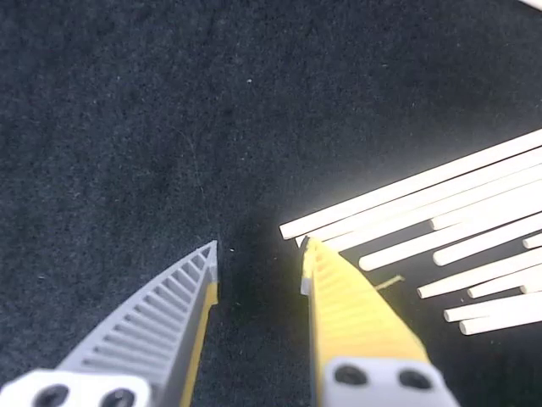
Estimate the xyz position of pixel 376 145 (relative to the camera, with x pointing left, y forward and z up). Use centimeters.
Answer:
(-4.3, 14.5, 2.0)

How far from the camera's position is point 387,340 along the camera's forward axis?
89 millimetres

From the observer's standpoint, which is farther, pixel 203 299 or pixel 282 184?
pixel 282 184

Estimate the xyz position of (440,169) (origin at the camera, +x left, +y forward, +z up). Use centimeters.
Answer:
(-6.8, 14.7, 1.1)

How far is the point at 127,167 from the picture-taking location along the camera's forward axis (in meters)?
0.139

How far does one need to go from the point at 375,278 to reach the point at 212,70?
9.8 cm

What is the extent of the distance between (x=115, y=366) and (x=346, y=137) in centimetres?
10.7

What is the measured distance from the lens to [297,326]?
0.476ft

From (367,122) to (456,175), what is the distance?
4.0 centimetres

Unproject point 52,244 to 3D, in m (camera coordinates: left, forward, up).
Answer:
(0.075, 0.138, -0.016)

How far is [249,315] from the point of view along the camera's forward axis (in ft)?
0.471

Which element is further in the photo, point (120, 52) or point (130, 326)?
point (120, 52)

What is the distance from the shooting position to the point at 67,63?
5.35 inches

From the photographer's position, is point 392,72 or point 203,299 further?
point 392,72

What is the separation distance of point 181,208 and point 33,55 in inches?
2.91

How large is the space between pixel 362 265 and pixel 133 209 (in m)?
0.088

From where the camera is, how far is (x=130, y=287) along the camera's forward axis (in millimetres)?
140

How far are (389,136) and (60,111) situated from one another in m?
0.120

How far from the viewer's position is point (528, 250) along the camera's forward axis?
149mm

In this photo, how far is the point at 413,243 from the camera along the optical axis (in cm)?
14.7

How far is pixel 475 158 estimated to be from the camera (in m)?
0.148
